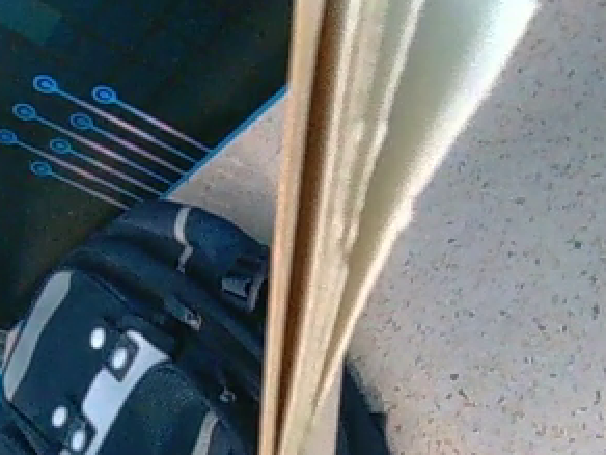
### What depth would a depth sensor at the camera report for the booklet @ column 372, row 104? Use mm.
61

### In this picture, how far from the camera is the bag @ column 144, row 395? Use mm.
450

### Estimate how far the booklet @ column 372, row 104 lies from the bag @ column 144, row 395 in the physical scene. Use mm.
414

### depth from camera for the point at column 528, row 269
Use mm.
356

